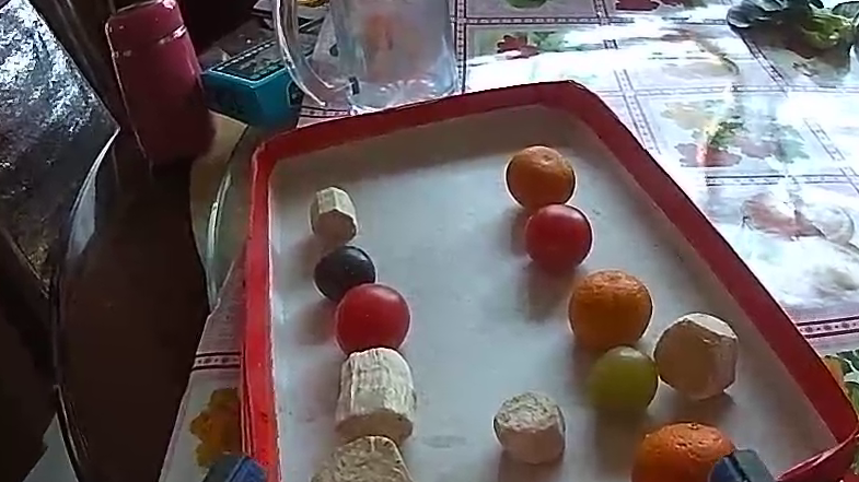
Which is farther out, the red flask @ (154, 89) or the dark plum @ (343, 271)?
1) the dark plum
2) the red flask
2
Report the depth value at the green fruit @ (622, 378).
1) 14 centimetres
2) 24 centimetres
2
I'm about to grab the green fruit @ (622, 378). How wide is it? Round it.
3 centimetres.
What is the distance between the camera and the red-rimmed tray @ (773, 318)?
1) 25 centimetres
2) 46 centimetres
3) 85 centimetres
1
